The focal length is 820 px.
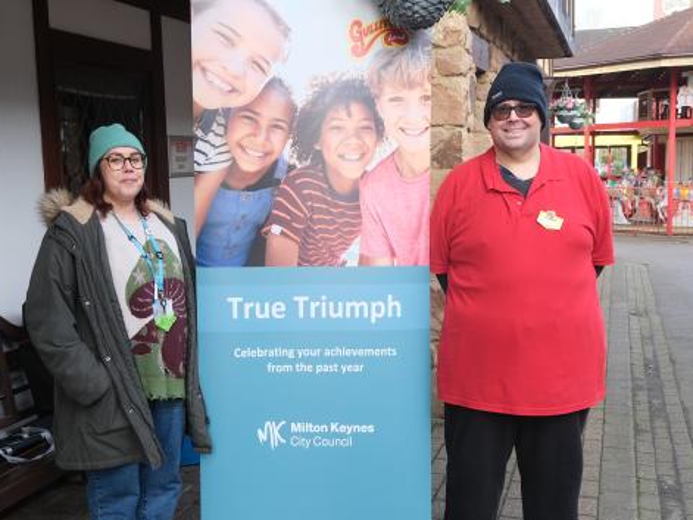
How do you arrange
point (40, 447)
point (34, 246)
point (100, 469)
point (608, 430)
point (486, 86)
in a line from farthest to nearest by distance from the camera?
point (486, 86) > point (608, 430) > point (34, 246) > point (40, 447) > point (100, 469)

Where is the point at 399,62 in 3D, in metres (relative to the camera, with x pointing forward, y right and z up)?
(2.92, 0.18, 0.69)

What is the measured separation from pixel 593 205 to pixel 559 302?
383mm

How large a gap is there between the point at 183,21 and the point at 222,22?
3.51m

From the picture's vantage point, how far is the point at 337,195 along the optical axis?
295cm

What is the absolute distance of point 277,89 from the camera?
2912 millimetres

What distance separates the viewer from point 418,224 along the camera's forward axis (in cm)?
297

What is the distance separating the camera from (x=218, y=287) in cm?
297

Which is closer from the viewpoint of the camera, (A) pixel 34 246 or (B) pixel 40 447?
(B) pixel 40 447

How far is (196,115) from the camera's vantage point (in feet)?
9.48

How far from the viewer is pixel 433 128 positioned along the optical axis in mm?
5347

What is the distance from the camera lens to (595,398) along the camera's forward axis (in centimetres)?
292

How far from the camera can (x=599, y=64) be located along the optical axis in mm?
20991

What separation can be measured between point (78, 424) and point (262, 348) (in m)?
0.70

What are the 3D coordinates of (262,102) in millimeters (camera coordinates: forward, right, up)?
(2911, -297, 555)

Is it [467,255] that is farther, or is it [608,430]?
[608,430]

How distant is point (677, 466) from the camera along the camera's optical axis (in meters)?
4.86

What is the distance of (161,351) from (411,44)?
140 cm

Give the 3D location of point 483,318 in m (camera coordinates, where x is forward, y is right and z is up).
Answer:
(2.85, 0.47, -0.20)

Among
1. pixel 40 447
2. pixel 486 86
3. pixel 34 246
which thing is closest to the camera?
pixel 40 447

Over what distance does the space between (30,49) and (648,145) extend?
28.6 meters

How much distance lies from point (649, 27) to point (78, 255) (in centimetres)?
2376

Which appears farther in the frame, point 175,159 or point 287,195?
point 175,159
